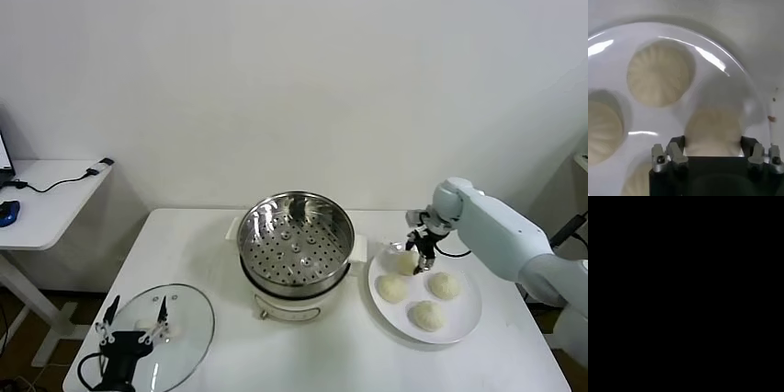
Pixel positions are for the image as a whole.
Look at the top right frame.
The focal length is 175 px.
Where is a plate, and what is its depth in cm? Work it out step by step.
Location: (602, 48)
Endpoints: (610, 28), (650, 153)
Apparent size = √((650 - 610)² + (153 - 28)²) = 131 px
Physical size ≈ 17.7 cm
Distance = focal length × physical size / apparent size = 175 × 17.7 / 131 = 23.6 cm
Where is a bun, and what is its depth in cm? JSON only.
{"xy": [713, 133], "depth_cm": 22.5}
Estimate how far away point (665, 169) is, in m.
0.146
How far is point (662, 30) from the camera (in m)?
0.229
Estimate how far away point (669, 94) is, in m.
0.233
